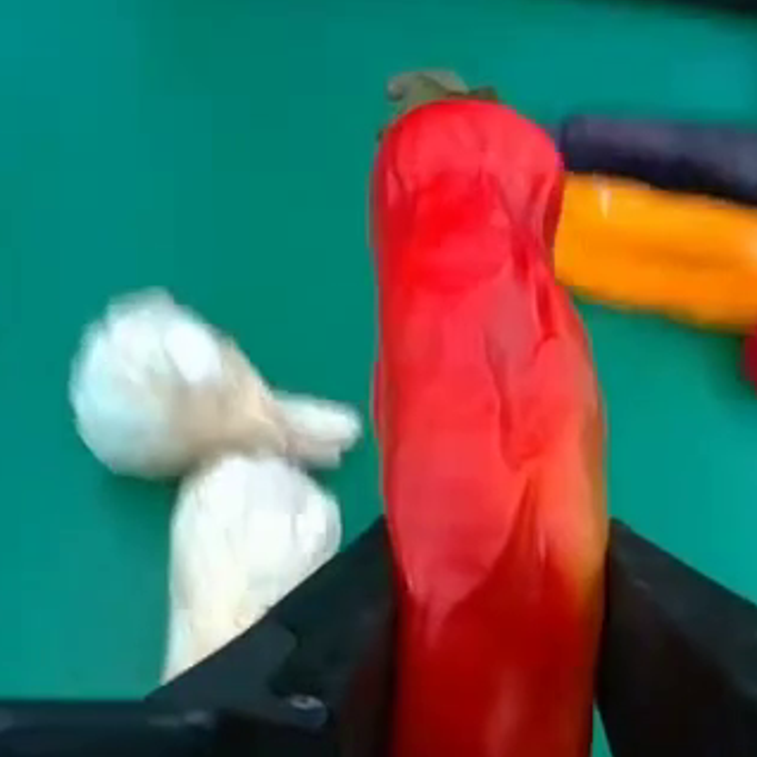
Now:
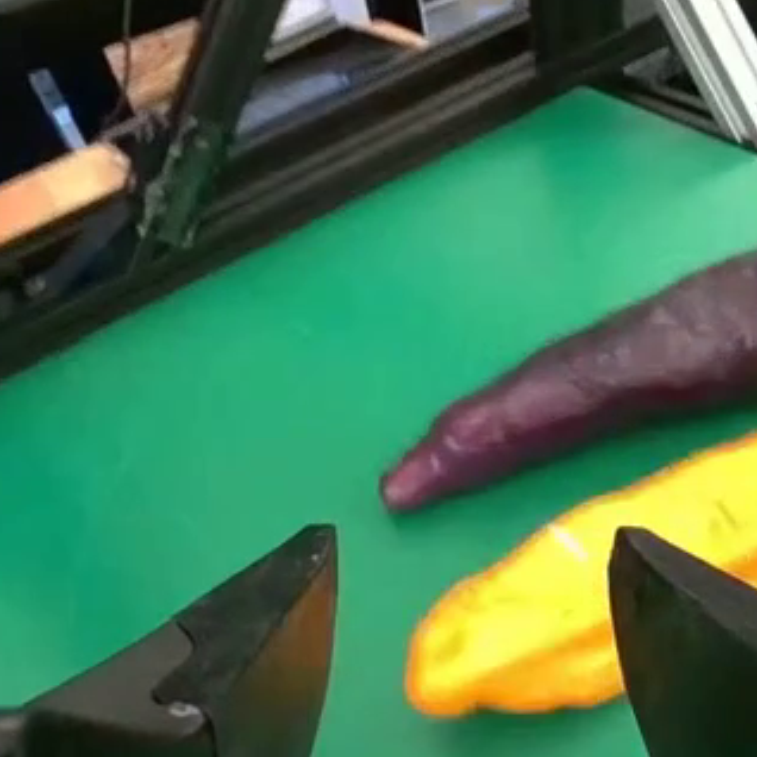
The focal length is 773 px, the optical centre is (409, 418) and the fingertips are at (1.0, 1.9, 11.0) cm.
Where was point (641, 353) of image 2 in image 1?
[724, 148]
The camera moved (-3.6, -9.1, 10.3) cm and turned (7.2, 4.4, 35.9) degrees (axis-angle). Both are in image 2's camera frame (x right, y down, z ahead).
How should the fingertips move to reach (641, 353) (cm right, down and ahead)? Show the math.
Match in image 1: (724, 148)
Lens distortion: small
Without the rotation = (724, 148) rotated by (-7.2, -4.4, -35.9) degrees = (474, 145)
Shift in y = 145 − 353 = -208 px
Pixels from centre = 145 − 418 = -273 px
Depth = (focal length × move down − pixels from centre × move ahead) ÷ shift = (773 × (-9.1) − (-273) × 10.3) ÷ (-208) = (-7034.3 − (-2811.9)) ÷ (-208) = -4222.4 ÷ (-208) = 20.3 cm
Right of the camera = (x − centre x) × depth ÷ focal length = (641 − 409) × 20.3 ÷ 773 = 6.1 cm
Down from the camera = (y − centre y) × depth ÷ focal length = (353 − 418) × 20.3 ÷ 773 = -1.7 cm
Offset = (right, down, depth) − fingertips = (6.1, -1.7, 20.3) − (1.0, 1.9, 11.0) = (5.1, -3.6, 9.3) cm
Between the fingers? no
